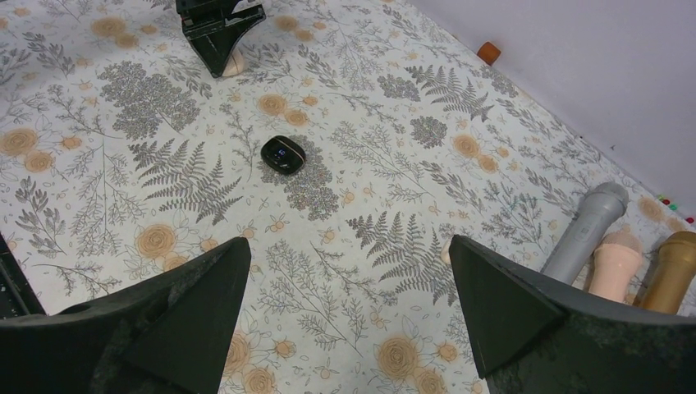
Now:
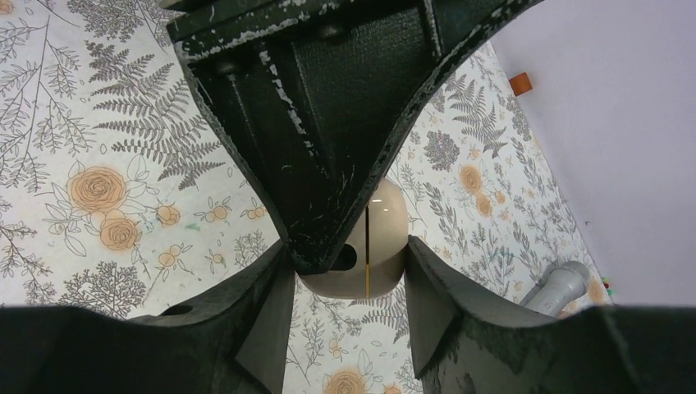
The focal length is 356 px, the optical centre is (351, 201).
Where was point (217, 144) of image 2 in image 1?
[234, 184]
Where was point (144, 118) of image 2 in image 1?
[177, 183]
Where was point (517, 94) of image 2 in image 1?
[490, 63]
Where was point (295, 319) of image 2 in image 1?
[334, 302]
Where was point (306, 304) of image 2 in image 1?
[340, 288]
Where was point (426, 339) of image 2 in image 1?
on the gripper
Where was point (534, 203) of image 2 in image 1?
[543, 147]
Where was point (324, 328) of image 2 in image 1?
[362, 305]
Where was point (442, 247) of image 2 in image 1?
[456, 210]
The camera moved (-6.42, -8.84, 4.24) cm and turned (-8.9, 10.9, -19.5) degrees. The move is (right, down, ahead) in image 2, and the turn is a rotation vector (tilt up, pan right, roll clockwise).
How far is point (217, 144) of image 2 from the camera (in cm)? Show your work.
Same point in image 1: (234, 184)
Lens distortion: small
Without the rotation = (234, 184) rotated by (8.9, -10.9, 19.5) degrees = (174, 69)
Parallax in y = 69 - 144 = -75 px
Pixels from centre = 69 - 201 = -132 px
Depth = (focal length * move down - pixels from centre * move ahead) / parallax = (356 * (-8.84) - (-132) * 4.24) / (-75) = (-3147.04 - (-559.68)) / (-75) = -2587.36 / (-75) = 34.5 cm
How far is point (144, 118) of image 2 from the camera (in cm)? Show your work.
Same point in image 1: (177, 183)
Lens distortion: small
Without the rotation = (177, 183) rotated by (8.9, -10.9, 19.5) degrees = (106, 42)
Parallax in y = 42 - 118 = -76 px
Pixels from centre = 42 - 201 = -159 px
Depth = (focal length * move down - pixels from centre * move ahead) / parallax = (356 * (-8.84) - (-159) * 4.24) / (-76) = (-3147.04 - (-674.16)) / (-76) = -2472.88 / (-76) = 32.5 cm
